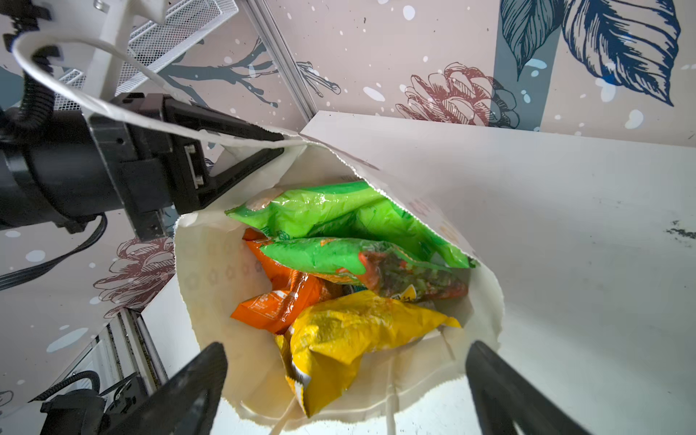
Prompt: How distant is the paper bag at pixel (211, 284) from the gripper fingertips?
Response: Around 163mm, I'd say.

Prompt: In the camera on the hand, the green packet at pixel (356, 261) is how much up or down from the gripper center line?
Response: Move 2mm up.

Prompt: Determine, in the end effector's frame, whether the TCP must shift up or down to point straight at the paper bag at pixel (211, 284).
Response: In the gripper's own frame, the vertical direction toward the paper bag at pixel (211, 284) is down.

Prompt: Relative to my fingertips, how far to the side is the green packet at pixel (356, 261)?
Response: Something like 5mm to the right.

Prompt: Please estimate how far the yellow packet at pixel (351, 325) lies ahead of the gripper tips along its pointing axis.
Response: About 43mm, forward only.

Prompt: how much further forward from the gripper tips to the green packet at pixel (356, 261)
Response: Something like 52mm.

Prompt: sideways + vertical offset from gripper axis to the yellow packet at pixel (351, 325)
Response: The gripper should go 3mm to the right and 35mm down.

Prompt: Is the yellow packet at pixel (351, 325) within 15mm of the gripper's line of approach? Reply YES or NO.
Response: NO

